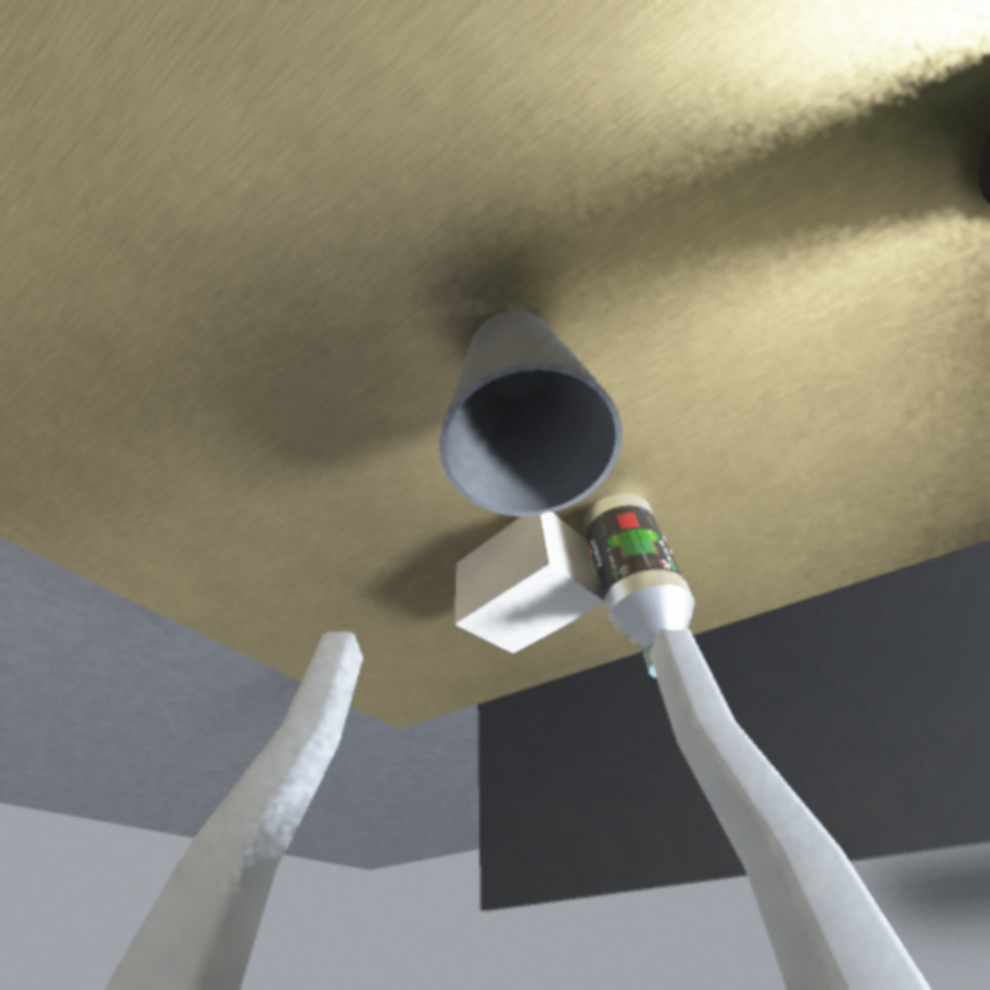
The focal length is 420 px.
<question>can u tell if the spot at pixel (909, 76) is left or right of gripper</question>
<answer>right</answer>
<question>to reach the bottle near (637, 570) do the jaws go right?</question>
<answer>yes</answer>
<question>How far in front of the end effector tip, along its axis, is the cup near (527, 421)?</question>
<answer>17.9 cm</answer>
